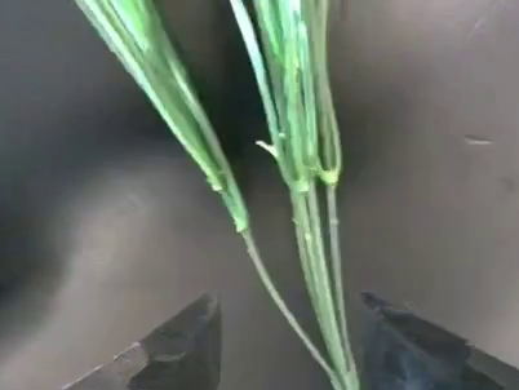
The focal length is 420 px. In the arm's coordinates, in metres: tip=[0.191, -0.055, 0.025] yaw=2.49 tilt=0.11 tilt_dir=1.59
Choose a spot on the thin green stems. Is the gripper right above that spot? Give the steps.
Thin green stems: pixel (302, 245)
Going straight down, the gripper lands at: (275, 252)
Gap right in the picture ≈ 0.008 m
Gap up in the picture ≈ 0.004 m
Picture right, in the arm's axes = (cos(yaw), sin(yaw)) = (cos(2.49), sin(2.49)) = (-0.795, 0.606)
Picture up, in the arm's axes = (-sin(yaw), cos(yaw)) = (-0.606, -0.795)
Move = gap right × picture right + gap up × picture up = 0.008 × (-0.795, 0.606) + 0.004 × (-0.606, -0.795) = (-0.009, 0.002) m
New position = tip + move = (0.191, -0.055) + (-0.009, 0.002) = (0.182, -0.053) m
Distance to move = √((-0.009)² + 0.002²) = 0.009 m
Lined up (within 0.02 m)? 0.009 < 0.02, so yes
